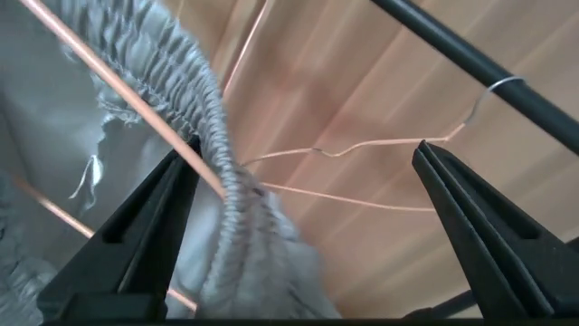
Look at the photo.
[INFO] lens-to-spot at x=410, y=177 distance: 0.598 m.
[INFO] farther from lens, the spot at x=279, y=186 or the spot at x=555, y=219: The spot at x=279, y=186.
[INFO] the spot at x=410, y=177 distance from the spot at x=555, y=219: 0.239 m.
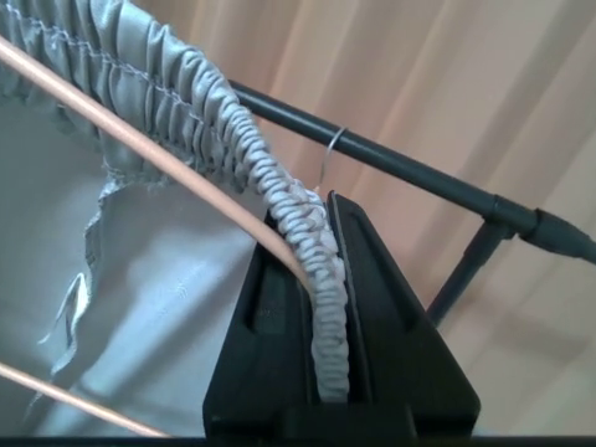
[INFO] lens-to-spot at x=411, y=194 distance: 0.599 m.
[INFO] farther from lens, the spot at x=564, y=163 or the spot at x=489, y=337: The spot at x=489, y=337.
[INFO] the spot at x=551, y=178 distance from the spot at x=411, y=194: 0.183 m.
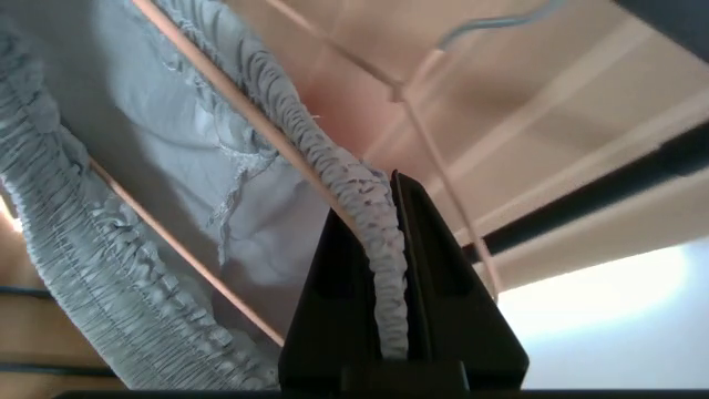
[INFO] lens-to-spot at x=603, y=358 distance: 0.954 m.
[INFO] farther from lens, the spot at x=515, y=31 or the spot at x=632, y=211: The spot at x=632, y=211.
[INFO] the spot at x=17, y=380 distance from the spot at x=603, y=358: 1.386 m.
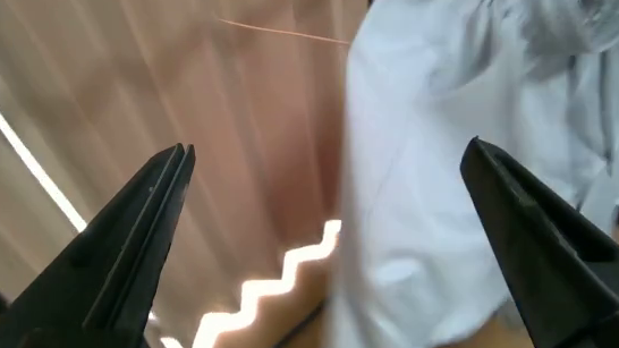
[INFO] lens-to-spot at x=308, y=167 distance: 1.020 m.
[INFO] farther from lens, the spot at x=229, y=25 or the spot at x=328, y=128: The spot at x=328, y=128.
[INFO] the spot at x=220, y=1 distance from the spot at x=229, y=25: 0.046 m.
